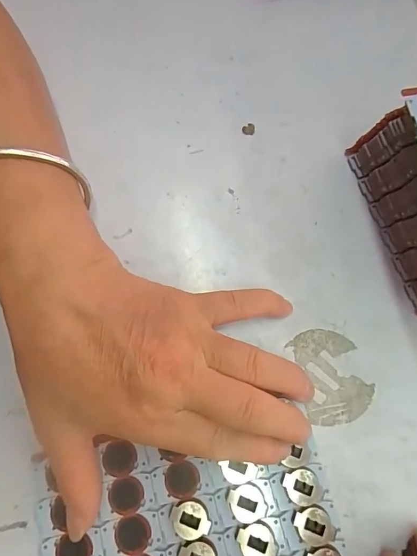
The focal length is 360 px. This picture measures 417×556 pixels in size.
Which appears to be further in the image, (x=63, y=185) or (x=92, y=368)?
(x=63, y=185)

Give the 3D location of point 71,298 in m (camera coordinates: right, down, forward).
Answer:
(-0.062, 0.009, 0.161)

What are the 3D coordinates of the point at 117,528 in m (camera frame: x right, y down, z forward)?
(-0.047, 0.129, 0.186)

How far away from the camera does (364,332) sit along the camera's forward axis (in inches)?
8.51

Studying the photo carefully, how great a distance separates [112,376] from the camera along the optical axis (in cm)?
15.7

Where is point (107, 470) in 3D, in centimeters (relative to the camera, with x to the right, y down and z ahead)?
(-5.4, 10.2, 19.2)

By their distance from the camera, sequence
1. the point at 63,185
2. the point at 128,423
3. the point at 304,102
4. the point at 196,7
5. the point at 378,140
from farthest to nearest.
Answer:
the point at 196,7, the point at 304,102, the point at 378,140, the point at 63,185, the point at 128,423

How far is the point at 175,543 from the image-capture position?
0.18 metres

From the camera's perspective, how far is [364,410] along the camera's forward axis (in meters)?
0.21

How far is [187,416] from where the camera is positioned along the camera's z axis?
16.5 centimetres

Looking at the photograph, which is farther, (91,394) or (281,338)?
(281,338)

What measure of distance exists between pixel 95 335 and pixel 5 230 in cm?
6.4

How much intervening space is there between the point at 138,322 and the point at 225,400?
0.05 metres

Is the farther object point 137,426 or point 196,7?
point 196,7

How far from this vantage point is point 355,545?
18.8cm

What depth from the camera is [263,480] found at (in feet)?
0.63

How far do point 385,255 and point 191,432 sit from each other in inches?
6.24

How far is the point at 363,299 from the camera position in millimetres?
220

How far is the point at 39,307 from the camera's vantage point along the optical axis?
158 millimetres

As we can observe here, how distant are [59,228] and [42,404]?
8.1cm

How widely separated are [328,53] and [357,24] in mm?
31

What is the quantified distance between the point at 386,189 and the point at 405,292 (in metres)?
0.06

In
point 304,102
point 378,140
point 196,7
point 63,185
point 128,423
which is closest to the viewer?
point 128,423
